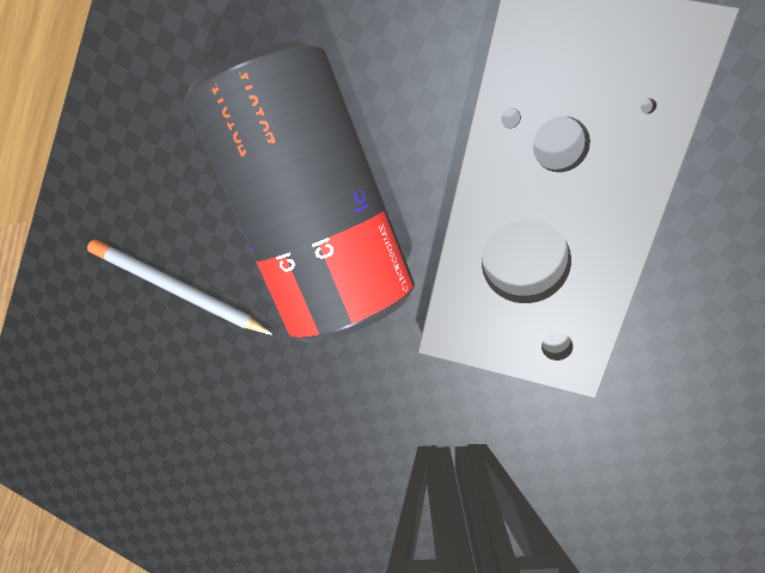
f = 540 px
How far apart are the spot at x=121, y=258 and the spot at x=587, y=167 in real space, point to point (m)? 0.255
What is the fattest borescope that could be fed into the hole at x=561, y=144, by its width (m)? 0.024
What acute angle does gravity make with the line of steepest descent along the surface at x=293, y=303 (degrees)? 66
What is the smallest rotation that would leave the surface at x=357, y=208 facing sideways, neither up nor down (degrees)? 34
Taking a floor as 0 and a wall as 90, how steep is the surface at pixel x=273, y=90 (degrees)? 29
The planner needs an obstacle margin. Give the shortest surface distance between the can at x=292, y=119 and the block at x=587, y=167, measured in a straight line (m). 0.010
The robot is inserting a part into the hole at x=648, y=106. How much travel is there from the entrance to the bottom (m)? 0.006
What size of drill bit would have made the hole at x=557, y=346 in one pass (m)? 0.015
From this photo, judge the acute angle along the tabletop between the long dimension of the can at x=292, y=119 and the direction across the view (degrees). 68
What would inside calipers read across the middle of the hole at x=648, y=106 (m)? 0.006
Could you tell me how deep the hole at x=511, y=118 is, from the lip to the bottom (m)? 0.009
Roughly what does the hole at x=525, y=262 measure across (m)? 0.041
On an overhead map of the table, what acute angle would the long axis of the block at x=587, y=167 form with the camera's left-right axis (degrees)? 79
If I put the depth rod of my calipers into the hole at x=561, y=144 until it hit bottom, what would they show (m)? 0.015
